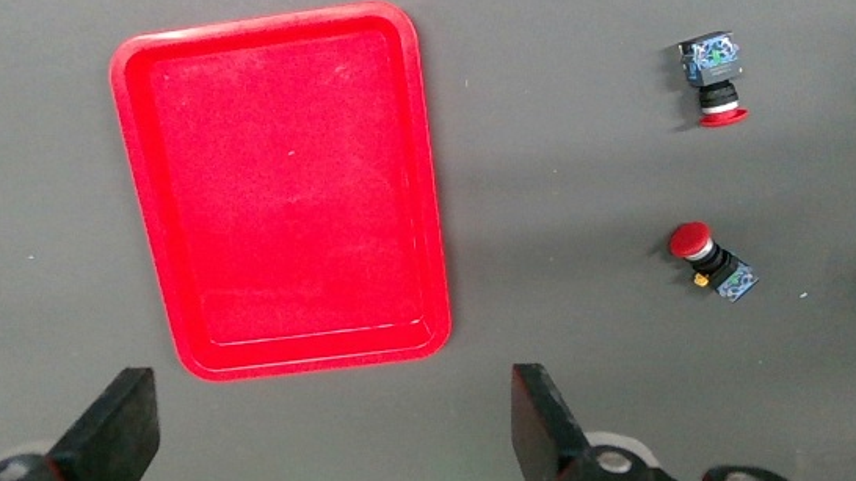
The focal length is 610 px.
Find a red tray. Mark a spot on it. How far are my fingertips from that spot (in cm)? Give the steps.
Where the fingertips would meet: pixel (336, 405), depth ≈ 16.4 cm
Red tray: pixel (278, 130), depth ≈ 55.6 cm
Ahead = object depth − fingertip depth = 55.6 − 16.4 = 39.2 cm
Right of the fingertips ≈ -7.8 cm
Down from the fingertips ≈ -10.3 cm
Distance = √(ahead² + right² + down²) = √(39.2² + (-7.8)² + (-10.3)²) = 41.3 cm
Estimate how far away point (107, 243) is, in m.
0.586
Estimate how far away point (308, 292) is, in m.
0.595
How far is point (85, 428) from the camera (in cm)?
12.0
